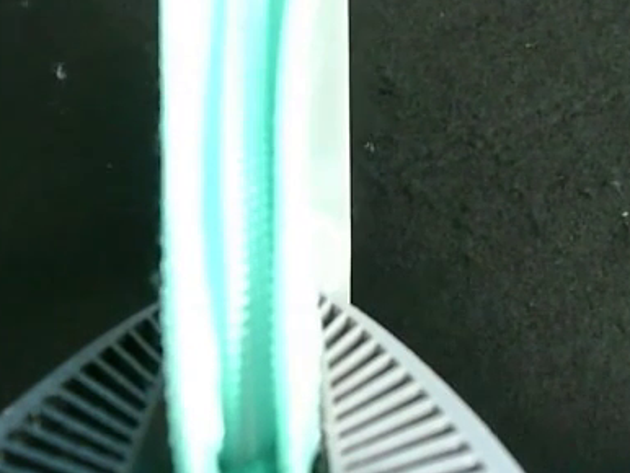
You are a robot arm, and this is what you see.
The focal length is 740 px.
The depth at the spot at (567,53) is 35 cm.
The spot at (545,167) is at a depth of 33 cm.
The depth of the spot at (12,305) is 30 cm.
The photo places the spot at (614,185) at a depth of 33 cm.
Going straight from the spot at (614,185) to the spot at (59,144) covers 25 cm.
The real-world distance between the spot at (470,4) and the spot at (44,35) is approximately 21 cm.
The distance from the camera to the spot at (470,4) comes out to 36 cm.
